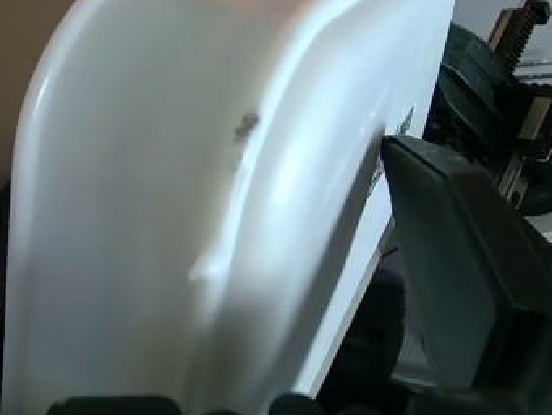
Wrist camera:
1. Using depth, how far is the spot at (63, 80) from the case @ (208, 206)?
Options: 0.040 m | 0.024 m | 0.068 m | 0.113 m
0.024 m
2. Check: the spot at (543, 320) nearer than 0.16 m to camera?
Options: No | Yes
Yes
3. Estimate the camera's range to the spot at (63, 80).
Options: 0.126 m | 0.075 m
0.075 m
